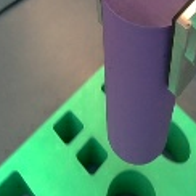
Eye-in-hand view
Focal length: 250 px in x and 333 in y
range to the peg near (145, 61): 12.8 cm
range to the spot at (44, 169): 26.9 cm
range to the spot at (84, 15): 45.3 cm
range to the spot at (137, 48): 12.4 cm
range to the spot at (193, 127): 29.1 cm
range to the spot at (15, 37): 42.6 cm
